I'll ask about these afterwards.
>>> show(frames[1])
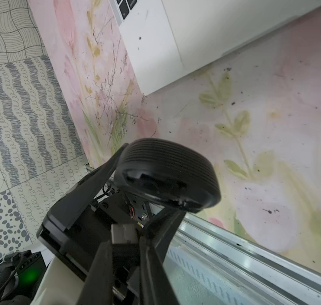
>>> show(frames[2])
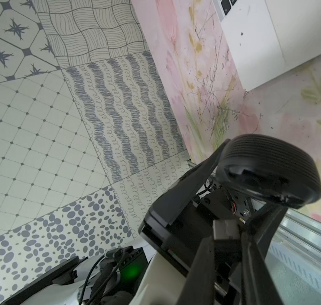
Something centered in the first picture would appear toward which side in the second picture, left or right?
Right
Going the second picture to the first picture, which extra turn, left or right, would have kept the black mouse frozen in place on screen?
Left
